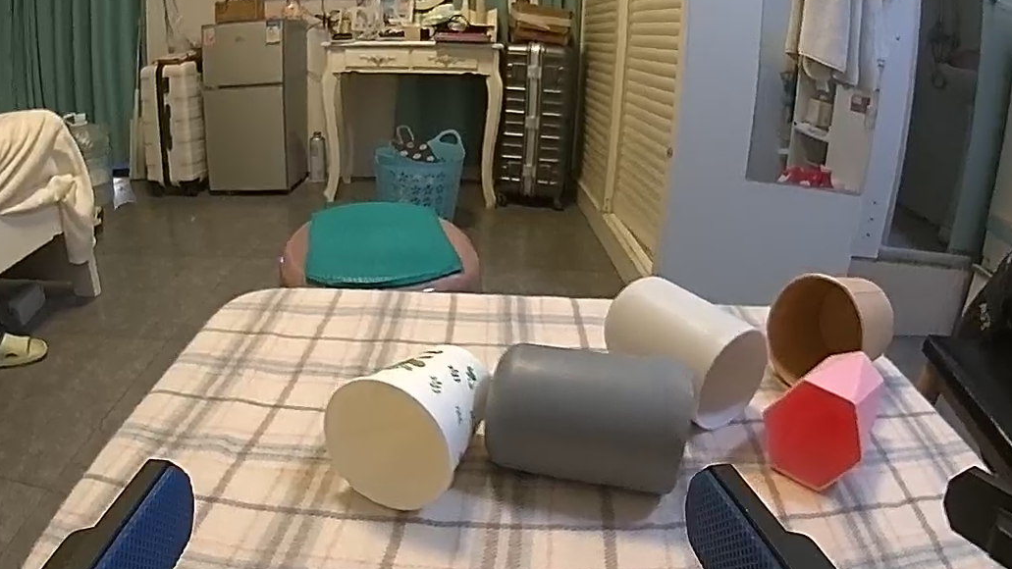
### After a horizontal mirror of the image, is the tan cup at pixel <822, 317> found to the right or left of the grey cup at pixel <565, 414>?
left

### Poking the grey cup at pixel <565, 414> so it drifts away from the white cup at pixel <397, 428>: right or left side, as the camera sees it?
left

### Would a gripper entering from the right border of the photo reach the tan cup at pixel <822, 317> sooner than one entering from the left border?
yes

